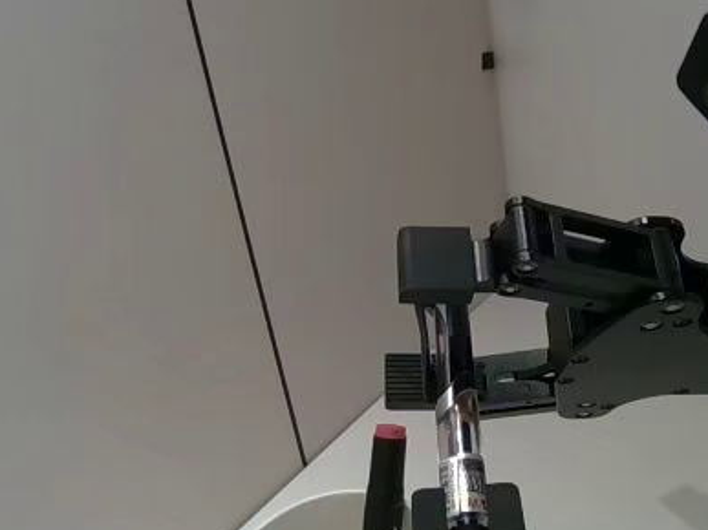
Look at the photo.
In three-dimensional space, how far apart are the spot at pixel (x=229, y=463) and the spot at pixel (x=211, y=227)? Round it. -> 16 centimeters
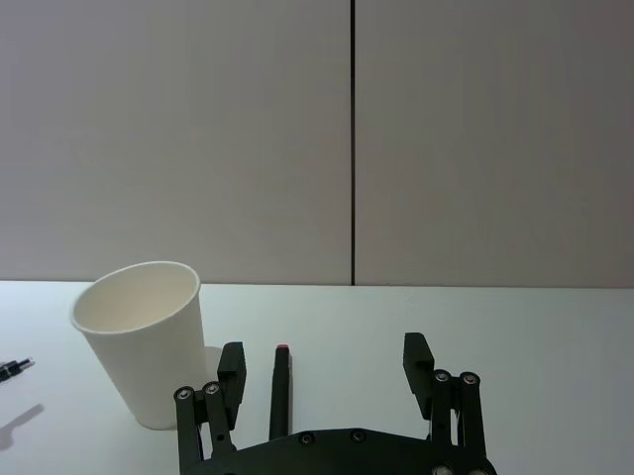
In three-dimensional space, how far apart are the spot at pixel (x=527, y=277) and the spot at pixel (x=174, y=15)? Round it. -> 46 centimeters
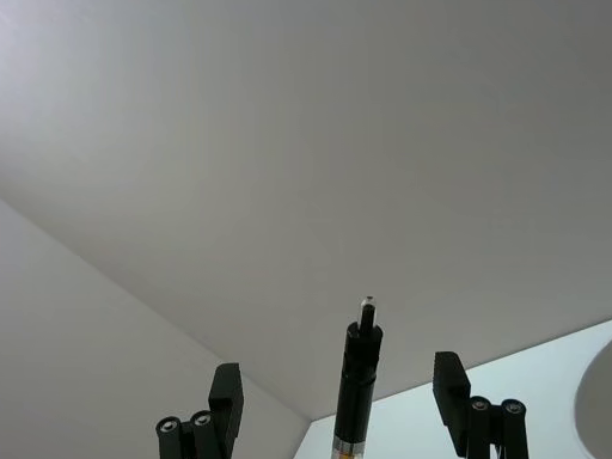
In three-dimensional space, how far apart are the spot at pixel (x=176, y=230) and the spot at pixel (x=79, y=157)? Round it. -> 16 centimeters
